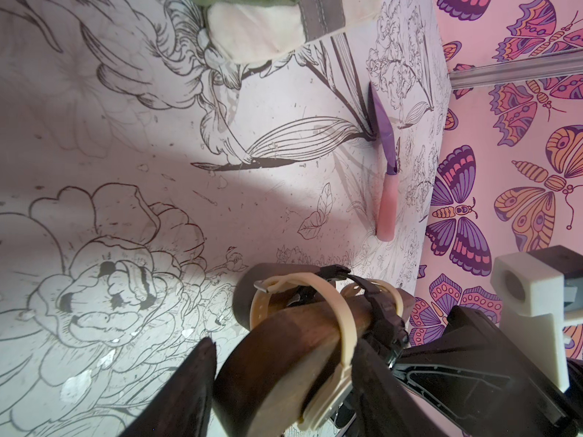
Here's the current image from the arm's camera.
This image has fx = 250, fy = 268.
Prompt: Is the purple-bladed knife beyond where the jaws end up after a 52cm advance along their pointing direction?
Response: No

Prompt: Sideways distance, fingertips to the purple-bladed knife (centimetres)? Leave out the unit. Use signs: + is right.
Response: 14.7

